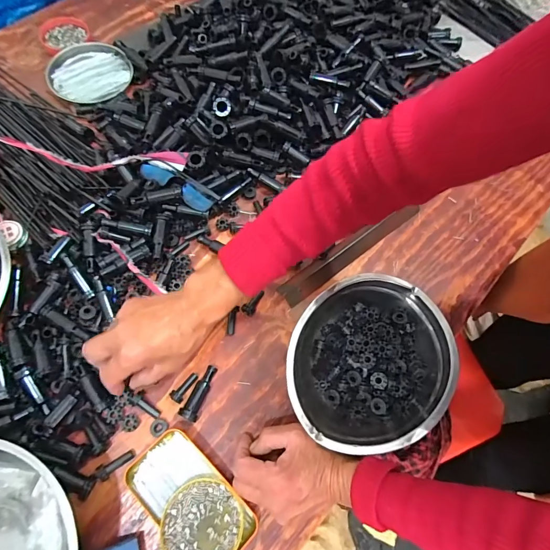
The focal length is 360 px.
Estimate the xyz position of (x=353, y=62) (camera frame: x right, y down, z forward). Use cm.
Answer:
(13.5, -36.3, 61.5)

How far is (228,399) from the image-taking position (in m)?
0.45

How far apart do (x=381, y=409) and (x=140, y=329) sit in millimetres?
288

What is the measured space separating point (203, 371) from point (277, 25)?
57.8 cm

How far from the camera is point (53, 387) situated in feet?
1.40

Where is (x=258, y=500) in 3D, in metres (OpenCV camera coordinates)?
(-0.016, 0.233, 0.371)

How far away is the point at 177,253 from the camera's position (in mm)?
511

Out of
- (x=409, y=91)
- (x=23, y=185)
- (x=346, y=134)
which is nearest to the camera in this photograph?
(x=23, y=185)

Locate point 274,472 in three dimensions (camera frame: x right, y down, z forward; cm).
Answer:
(-0.1, 20.1, 36.6)

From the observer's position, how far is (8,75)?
61.9 cm

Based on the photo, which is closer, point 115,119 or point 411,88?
point 115,119

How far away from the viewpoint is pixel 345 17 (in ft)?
2.15

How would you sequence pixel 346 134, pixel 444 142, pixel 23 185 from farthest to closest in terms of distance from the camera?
pixel 346 134
pixel 23 185
pixel 444 142

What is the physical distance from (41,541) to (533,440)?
0.80 metres

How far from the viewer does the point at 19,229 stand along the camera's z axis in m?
0.47

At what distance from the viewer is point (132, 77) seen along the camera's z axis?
62.2cm

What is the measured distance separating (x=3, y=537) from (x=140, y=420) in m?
0.16

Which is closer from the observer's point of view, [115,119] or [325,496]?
[325,496]

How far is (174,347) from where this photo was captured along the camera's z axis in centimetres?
35.7

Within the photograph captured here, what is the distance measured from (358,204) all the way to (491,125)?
0.11 m

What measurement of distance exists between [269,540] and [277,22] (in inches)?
29.91

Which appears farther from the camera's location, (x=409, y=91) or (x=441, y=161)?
(x=409, y=91)

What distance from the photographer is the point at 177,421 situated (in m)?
0.43
